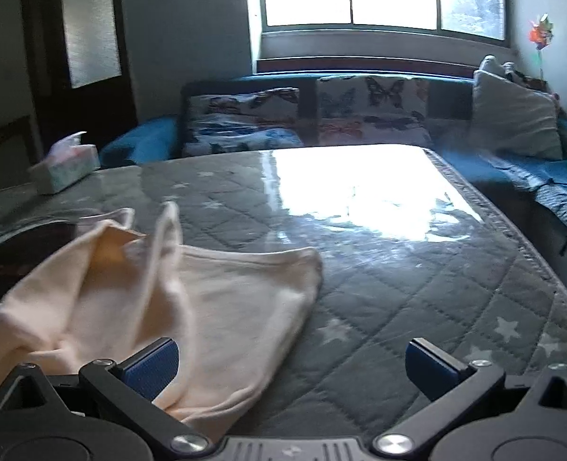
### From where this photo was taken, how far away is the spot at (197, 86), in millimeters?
The spot at (197, 86) sits about 1889 mm away.

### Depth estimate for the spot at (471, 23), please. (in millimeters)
That's 2225 mm.

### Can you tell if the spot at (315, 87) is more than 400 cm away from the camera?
No

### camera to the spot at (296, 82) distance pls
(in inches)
It's about 71.1 in away.

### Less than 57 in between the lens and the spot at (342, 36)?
No

